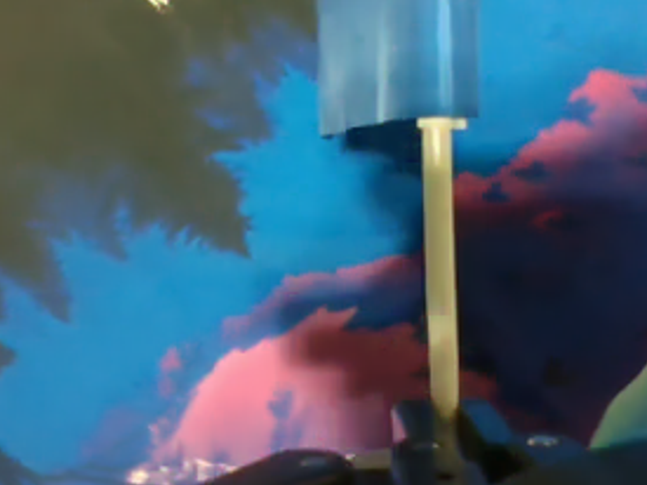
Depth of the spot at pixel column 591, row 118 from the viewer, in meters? 0.498 meters
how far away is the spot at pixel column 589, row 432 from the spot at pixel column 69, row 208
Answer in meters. 0.269 meters
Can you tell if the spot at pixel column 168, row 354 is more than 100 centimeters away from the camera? no
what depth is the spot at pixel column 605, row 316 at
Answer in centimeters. 51.6 centimeters
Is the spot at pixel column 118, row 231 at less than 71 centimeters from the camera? yes
